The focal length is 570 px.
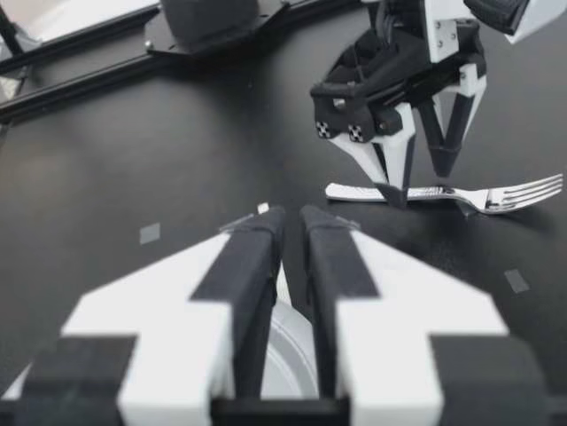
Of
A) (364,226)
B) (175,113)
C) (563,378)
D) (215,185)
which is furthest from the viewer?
(175,113)

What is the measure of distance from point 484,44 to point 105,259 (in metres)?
0.45

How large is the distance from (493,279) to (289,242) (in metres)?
0.16

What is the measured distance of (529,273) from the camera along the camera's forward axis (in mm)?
380

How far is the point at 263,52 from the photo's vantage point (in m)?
0.73

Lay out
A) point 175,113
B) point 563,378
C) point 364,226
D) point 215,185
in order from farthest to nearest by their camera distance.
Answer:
point 175,113 → point 215,185 → point 364,226 → point 563,378

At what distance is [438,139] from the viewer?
41.2 cm

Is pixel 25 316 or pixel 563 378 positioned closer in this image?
pixel 563 378

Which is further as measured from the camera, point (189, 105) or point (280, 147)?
point (189, 105)

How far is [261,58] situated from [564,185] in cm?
41.5

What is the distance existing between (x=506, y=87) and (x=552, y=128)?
7.7 centimetres

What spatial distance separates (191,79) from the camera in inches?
28.53

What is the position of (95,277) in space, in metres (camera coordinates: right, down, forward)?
(-0.162, 0.049, 0.493)

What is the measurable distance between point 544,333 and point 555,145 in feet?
0.62

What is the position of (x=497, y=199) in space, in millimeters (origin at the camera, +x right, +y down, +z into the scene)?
(166, -17, 431)

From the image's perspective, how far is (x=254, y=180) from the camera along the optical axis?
0.53m

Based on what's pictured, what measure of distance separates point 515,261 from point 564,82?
22.6 cm

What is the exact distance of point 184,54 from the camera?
736 millimetres

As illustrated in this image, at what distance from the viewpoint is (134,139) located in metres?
0.65

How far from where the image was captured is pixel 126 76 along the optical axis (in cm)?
78.0

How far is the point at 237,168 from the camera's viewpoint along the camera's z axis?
1.823ft

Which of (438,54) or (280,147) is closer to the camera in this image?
(438,54)

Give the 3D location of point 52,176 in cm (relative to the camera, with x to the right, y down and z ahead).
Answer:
(-25.8, -5.1, 63.8)
